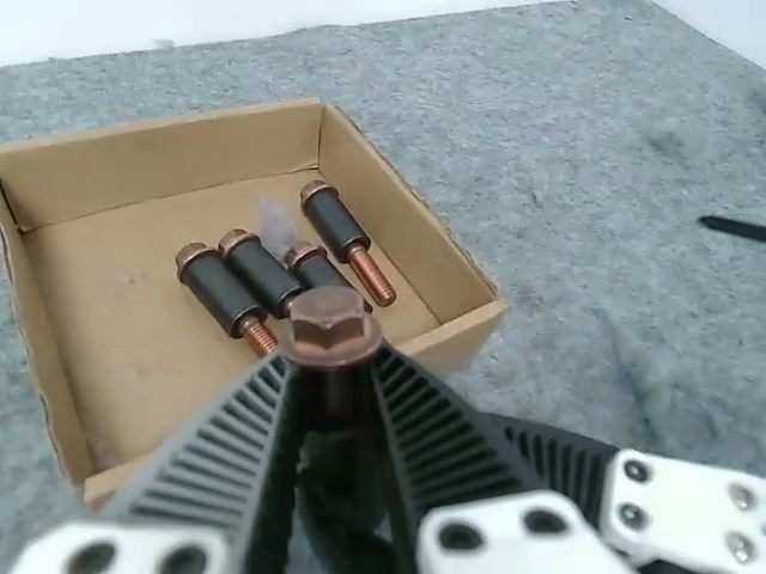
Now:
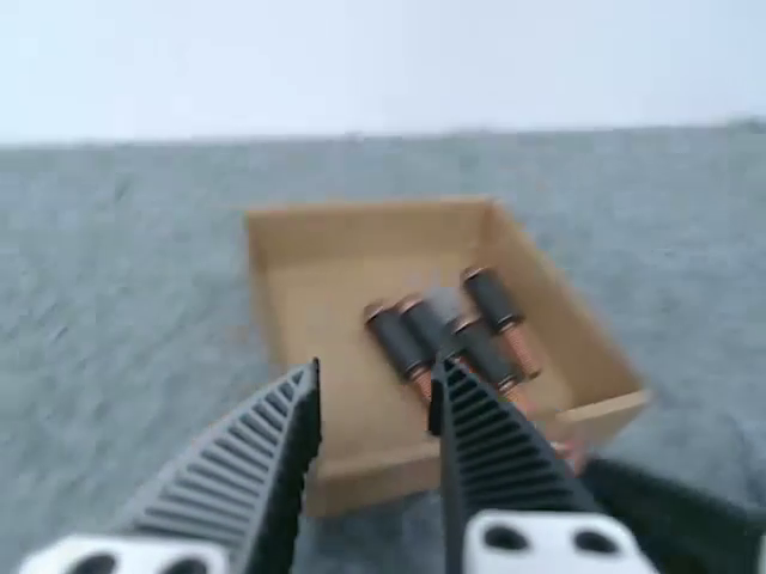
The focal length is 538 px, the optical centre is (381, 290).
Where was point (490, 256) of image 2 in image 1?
[333, 171]
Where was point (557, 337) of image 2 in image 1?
[410, 254]
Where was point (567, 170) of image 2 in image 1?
[421, 62]
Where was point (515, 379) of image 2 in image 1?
[368, 310]
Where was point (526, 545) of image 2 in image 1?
on the gripper
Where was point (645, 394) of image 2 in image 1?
[499, 304]
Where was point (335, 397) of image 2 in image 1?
[145, 370]
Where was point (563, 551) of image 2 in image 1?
on the gripper
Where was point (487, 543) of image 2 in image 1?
on the gripper
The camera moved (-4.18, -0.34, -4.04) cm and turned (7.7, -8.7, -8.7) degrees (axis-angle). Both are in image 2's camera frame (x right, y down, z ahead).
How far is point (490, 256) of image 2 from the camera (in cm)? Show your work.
Same point in image 1: (333, 171)
Lens distortion: small
Corrected for the turn = (333, 171) rotated by (-7.7, 8.7, 8.7) degrees = (428, 245)
Disparity in x = 428 - 490 = -62 px
Pixels from centre = 428 - 381 = 47 px
Depth = (focal length × move right - pixels from centre × move ahead) / disparity = (538 × (-4.18) - 47 × (-4.04)) / (-62) = (-2248.84 - (-189.88)) / (-62) = -2058.96 / (-62) = 33.2 cm
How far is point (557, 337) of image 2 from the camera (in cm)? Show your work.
Same point in image 1: (410, 254)
Lens distortion: small
Corrected for the turn = (410, 254) rotated by (-7.7, 8.7, 8.7) degrees = (493, 337)
Disparity in x = 493 - 557 = -64 px
Pixels from centre = 493 - 381 = 112 px
Depth = (focal length × move right - pixels from centre × move ahead) / disparity = (538 × (-4.18) - 112 × (-4.04)) / (-64) = (-2248.84 - (-452.48)) / (-64) = -1796.36 / (-64) = 28.1 cm
